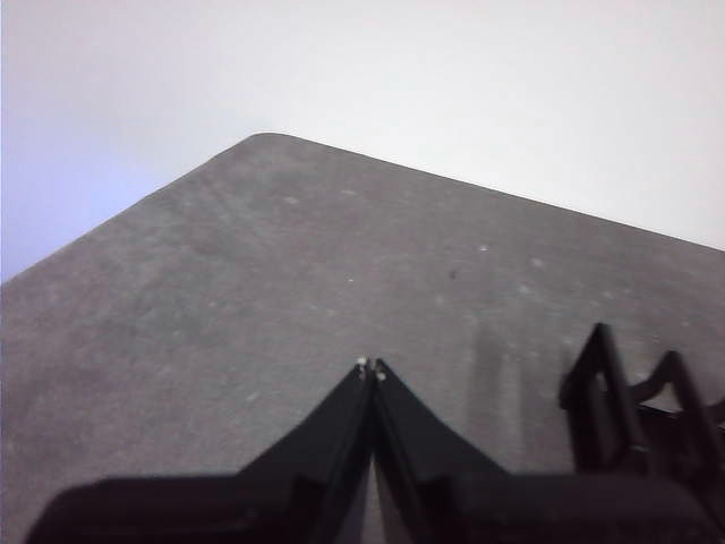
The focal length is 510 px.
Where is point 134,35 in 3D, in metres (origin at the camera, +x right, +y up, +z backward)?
(-0.355, 0.355, -0.775)

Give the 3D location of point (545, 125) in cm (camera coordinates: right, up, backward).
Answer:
(24.3, 20.6, -72.1)

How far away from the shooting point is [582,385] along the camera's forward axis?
0.388 metres

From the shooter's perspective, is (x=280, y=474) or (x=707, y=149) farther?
(x=707, y=149)

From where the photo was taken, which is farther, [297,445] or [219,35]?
[219,35]

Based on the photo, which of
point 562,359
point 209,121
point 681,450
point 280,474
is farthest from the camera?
point 209,121

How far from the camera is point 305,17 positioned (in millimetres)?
719

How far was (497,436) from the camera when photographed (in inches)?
14.52

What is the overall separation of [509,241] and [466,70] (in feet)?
0.829

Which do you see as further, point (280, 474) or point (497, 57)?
point (497, 57)

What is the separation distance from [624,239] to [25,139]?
0.968m

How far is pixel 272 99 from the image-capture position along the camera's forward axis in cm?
78.4

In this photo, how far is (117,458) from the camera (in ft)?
0.993

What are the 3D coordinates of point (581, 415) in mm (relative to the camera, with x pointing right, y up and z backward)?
(155, -105, -379)

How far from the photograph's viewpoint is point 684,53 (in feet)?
2.101

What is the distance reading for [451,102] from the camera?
0.734m

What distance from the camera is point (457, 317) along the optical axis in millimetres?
483

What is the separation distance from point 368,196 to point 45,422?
454 millimetres

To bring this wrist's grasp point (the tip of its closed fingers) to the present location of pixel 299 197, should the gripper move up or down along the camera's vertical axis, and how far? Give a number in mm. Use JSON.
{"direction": "up", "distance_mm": 120}

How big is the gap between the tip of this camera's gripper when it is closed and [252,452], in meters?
0.221

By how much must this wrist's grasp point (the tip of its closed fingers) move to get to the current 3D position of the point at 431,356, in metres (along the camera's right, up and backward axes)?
(0.050, -0.043, -0.297)

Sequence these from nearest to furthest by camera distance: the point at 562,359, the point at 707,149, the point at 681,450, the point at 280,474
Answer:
the point at 280,474, the point at 681,450, the point at 562,359, the point at 707,149

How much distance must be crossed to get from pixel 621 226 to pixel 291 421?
1.979 ft

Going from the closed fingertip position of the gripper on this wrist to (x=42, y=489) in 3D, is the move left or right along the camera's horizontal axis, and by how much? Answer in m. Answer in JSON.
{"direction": "left", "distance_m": 0.178}

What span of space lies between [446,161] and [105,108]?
554 mm

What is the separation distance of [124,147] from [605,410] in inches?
32.47

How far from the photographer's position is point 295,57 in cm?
74.8
